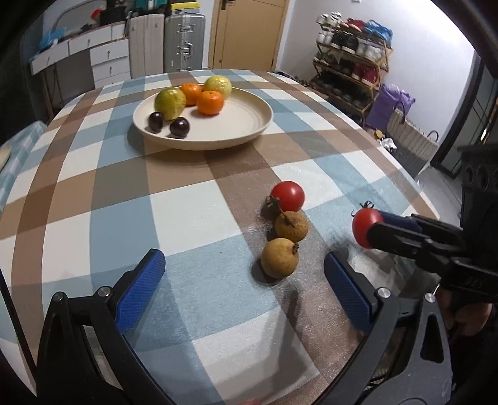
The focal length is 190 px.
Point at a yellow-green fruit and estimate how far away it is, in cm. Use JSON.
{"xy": [279, 256], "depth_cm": 11.6}
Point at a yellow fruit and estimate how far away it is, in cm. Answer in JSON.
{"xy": [291, 225], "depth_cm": 13.8}
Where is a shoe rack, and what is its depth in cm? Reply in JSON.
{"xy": [381, 65], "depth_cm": 93.2}
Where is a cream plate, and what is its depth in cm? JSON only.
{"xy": [246, 114], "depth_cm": 28.5}
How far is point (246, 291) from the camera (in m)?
0.12
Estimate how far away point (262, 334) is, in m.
0.10
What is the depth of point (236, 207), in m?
0.17
